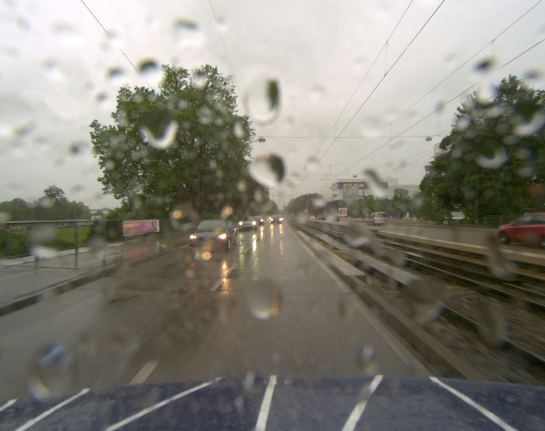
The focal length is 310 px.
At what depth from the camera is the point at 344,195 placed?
71.2m

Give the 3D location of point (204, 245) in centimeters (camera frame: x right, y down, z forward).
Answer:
(-279, 123, 1266)

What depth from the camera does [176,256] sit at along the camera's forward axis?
41.4ft

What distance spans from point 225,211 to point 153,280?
4761 centimetres

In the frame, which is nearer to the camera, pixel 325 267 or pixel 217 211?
pixel 325 267

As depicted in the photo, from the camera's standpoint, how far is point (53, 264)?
970cm

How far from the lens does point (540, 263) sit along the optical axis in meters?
9.26

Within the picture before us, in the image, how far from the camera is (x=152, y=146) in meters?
28.0

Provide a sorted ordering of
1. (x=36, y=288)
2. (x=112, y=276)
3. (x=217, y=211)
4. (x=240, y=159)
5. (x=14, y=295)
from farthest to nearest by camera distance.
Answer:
(x=217, y=211), (x=240, y=159), (x=112, y=276), (x=36, y=288), (x=14, y=295)

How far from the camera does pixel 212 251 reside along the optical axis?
1281cm

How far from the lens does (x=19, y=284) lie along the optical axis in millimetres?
7093

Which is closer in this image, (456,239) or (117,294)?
(117,294)

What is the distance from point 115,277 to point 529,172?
36.4 meters

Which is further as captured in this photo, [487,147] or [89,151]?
[487,147]

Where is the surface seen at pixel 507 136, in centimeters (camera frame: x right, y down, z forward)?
(2565, -864, 3420)

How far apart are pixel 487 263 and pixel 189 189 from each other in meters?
39.3

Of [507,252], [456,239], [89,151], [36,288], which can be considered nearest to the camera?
[36,288]

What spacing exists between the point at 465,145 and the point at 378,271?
3182 centimetres

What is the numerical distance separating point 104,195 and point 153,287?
27.0 meters

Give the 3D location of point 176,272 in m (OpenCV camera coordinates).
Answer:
(-2.86, 1.66, 9.18)

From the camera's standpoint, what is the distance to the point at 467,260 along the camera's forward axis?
11.1 metres

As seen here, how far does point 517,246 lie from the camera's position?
44.3 feet

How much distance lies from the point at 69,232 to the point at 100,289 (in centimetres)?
648
